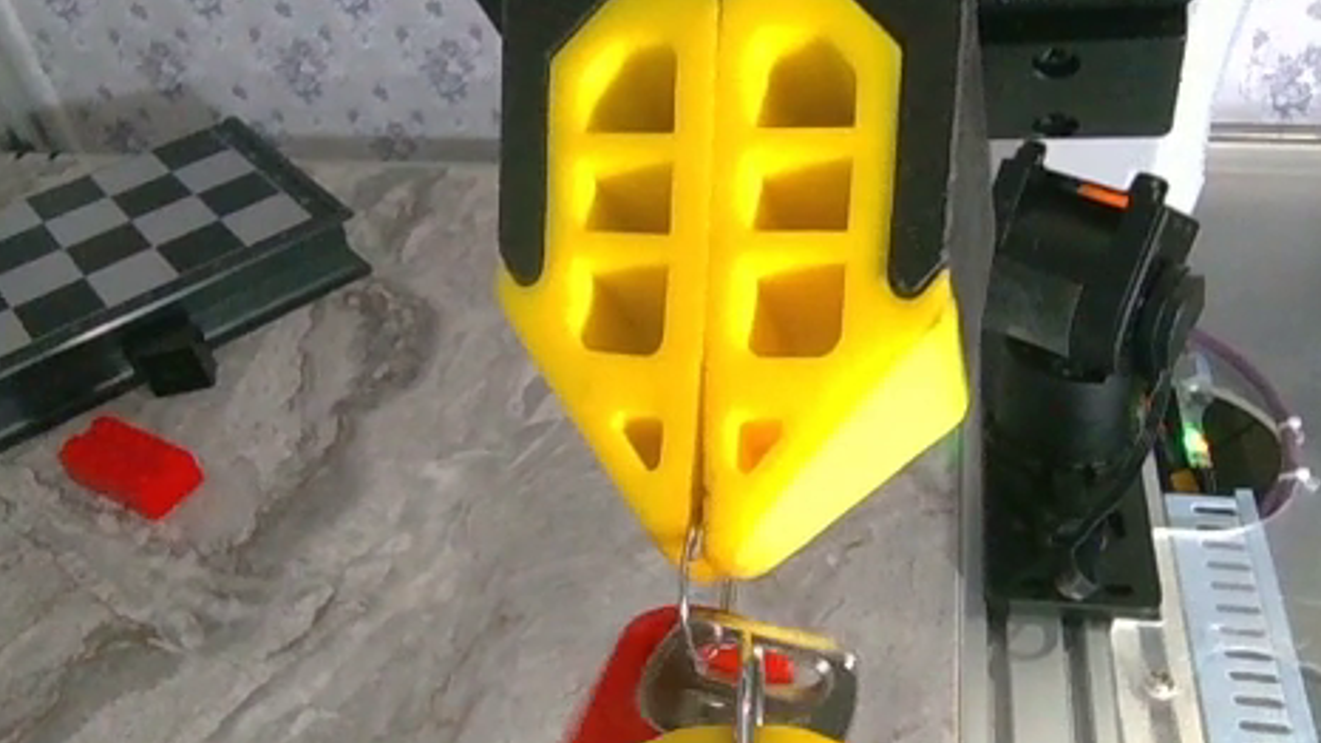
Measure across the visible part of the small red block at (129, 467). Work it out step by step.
Actual size ≈ 3.6 cm
Opposite edges: (113, 501), (147, 432)
Size in pixels = √((147 − 113)² + (501 − 432)²) = 77 px
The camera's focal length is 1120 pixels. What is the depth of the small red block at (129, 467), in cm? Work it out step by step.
Distance = focal length × actual size ÷ size in pixels = 1120 × 3.6 ÷ 77 = 52.4 cm
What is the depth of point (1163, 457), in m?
0.519
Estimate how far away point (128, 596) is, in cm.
49.2
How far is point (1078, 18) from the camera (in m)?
0.149
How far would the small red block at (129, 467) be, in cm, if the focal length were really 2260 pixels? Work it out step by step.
Distance = focal length × actual size ÷ size in pixels = 2260 × 3.6 ÷ 77 = 105.7 cm
